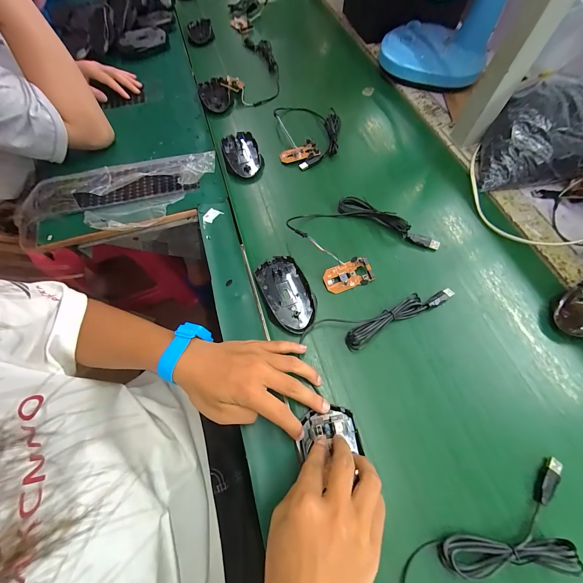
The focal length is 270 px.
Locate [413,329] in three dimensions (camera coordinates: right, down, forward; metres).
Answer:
(0.154, 0.048, 0.345)

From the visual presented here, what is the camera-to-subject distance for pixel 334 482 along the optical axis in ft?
0.71

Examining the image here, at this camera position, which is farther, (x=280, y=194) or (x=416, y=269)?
(x=280, y=194)

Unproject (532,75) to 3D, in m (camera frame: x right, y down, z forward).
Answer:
(0.385, -0.345, 0.438)

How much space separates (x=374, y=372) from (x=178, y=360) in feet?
0.77

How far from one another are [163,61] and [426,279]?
2.436ft

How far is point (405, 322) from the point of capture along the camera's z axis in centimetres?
34.8

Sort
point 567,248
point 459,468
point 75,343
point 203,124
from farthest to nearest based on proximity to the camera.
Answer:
point 203,124 → point 567,248 → point 75,343 → point 459,468

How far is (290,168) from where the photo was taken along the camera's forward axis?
0.47 metres

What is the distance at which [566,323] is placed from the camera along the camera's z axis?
1.092 ft

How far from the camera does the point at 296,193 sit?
43.3 centimetres

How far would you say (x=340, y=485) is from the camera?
0.704 ft

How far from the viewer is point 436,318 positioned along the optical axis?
0.35m

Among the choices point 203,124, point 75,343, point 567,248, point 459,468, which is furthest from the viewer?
point 203,124

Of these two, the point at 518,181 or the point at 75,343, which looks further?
the point at 518,181

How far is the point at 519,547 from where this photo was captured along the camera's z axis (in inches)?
9.71

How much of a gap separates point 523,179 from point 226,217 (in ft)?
1.55

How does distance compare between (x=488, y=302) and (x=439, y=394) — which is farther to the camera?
(x=488, y=302)

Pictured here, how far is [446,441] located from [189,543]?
339 mm

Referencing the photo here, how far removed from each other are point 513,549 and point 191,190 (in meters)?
0.57

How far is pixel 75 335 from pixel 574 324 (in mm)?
606

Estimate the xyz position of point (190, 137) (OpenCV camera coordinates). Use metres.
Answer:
(-0.189, -0.288, 0.501)

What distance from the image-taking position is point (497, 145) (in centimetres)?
43.0
